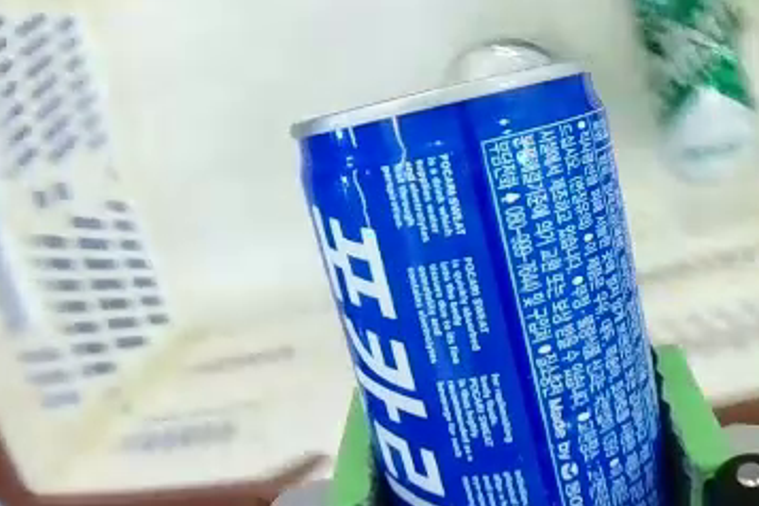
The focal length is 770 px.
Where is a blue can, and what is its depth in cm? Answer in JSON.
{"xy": [466, 205], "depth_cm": 10.7}
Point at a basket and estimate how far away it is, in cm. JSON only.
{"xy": [88, 39], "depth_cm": 41.7}
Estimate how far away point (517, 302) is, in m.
0.110
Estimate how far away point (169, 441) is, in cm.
31.8
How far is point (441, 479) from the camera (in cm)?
11.7
